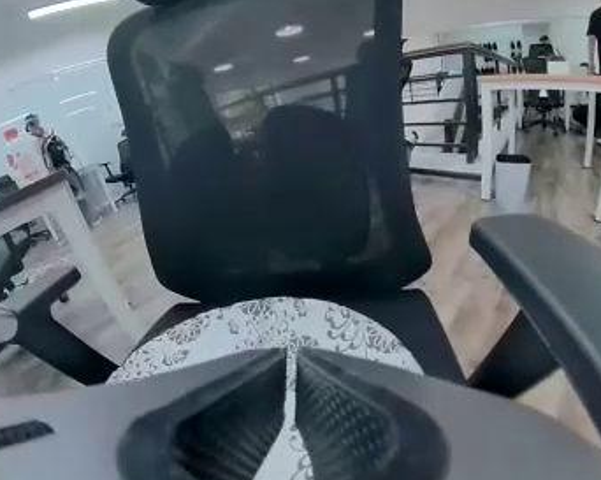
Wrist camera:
Q: Along the camera's depth axis, how much farther is the surface at (471, 53) than the surface at (127, 101)? (Unit: mm) Leave out the unit.
A: 1072
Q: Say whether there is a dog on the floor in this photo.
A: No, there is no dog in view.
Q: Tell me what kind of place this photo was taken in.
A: It looks like an open office or workspace with a wood-look floor.
Q: camera to the surface at (264, 62) distance pls
(Unit: mm) Leave out the unit.
A: 329
Q: How far is the cushion at pixel (267, 327) from me, looking through this camera? (Unit: mm) Leave out the unit.
A: 389
Q: The surface at (391, 310) and the surface at (325, 364): which of them is farther from the lens?
A: surface at (391, 310)
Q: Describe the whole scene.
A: A black mesh-backed office chair with a white, dark-patterned round item on its seat fills the middle of the view, with the gripper's dark fingers at the bottom. Behind it are white-legged tables, more office chairs, a dark railing and a light-coloured bin on a wood-look floor. A person stands at the left, and others are partly visible at the upper right.
